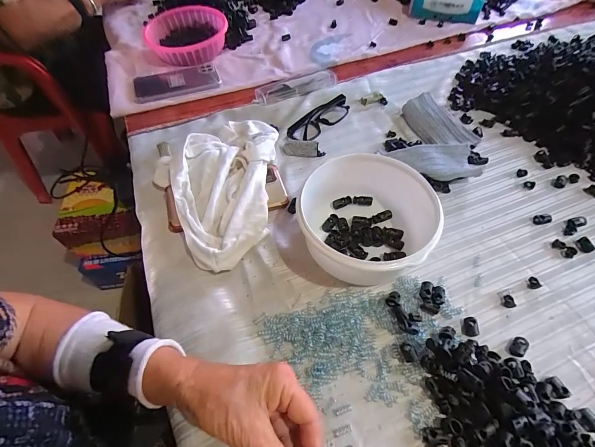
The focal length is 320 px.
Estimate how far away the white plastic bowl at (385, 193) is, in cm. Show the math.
Endpoints: (297, 218), (443, 218)
Real span ≈ 18.2 cm
Span in the image = 443 − 297 = 146 px
Distance from the camera = focal length × real span ÷ span in the image = 320 × 18.2 ÷ 146 = 39.9 cm
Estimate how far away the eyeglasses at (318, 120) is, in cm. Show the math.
Endpoints: (287, 137), (345, 96)
Real span ≈ 12.8 cm
Span in the image = √((345 − 287)² + (137 − 96)²) = 71 px
Distance from the camera = focal length × real span ÷ span in the image = 320 × 12.8 ÷ 71 = 57.7 cm
